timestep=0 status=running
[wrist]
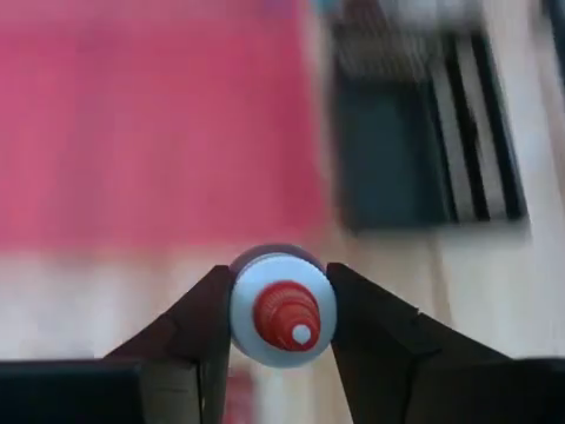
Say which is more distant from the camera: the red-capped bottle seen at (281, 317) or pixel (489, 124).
Pixel (489, 124).
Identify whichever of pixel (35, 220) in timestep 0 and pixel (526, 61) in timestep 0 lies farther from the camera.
Pixel (526, 61) in timestep 0.
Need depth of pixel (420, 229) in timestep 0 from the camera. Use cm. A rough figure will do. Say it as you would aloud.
Twenty-nine centimetres.
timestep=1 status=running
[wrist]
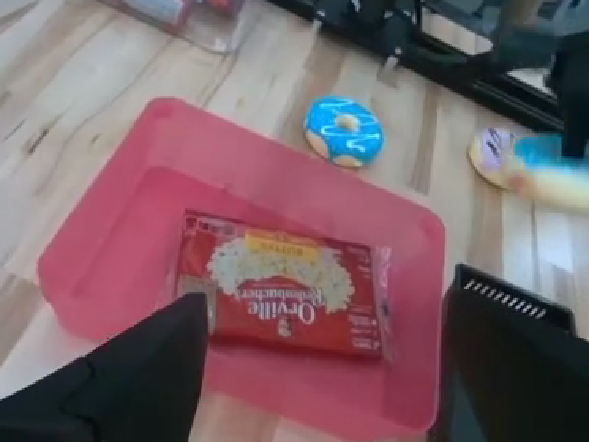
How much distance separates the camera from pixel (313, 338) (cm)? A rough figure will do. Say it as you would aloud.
Thirty-seven centimetres.
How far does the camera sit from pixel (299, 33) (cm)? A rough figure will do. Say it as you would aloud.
Sixty-four centimetres.
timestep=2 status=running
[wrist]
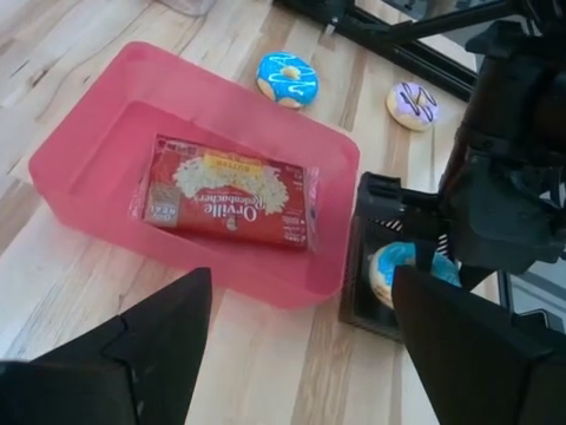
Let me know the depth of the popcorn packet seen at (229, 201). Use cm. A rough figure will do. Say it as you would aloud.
Thirty-seven centimetres.
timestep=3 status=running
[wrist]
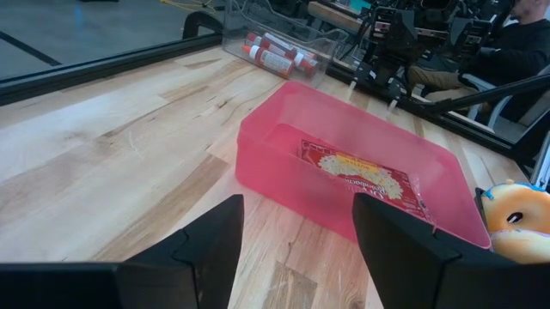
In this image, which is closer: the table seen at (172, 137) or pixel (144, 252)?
Pixel (144, 252).
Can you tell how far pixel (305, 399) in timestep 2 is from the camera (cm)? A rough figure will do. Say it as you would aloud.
Thirty-two centimetres.
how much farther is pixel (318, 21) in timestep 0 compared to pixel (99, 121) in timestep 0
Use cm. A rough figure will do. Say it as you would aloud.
Six centimetres.
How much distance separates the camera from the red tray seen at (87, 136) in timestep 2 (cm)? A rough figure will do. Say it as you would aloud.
Thirty-four centimetres.
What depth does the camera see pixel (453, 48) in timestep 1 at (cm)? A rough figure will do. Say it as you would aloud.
Seventy centimetres.
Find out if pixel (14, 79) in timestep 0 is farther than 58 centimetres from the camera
No.
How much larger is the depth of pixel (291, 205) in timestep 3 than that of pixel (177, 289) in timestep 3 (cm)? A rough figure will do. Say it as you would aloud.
Twenty-four centimetres.
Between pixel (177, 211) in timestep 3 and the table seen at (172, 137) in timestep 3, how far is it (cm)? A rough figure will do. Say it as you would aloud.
Eleven centimetres.
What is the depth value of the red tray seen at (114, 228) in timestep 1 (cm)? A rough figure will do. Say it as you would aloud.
Thirty-nine centimetres.
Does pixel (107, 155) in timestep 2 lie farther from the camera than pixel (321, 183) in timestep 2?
No.
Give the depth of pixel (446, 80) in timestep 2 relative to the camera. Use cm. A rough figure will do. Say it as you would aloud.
Sixty-seven centimetres.
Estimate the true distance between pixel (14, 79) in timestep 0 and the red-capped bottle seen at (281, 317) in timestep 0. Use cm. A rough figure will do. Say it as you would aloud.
Twenty-eight centimetres.
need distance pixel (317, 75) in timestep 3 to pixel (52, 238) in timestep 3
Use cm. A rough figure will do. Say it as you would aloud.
Fifty-six centimetres.
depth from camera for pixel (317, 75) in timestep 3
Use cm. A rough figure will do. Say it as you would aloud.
Sixty-three centimetres.
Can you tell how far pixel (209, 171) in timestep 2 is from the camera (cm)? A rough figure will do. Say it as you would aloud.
Thirty-eight centimetres.
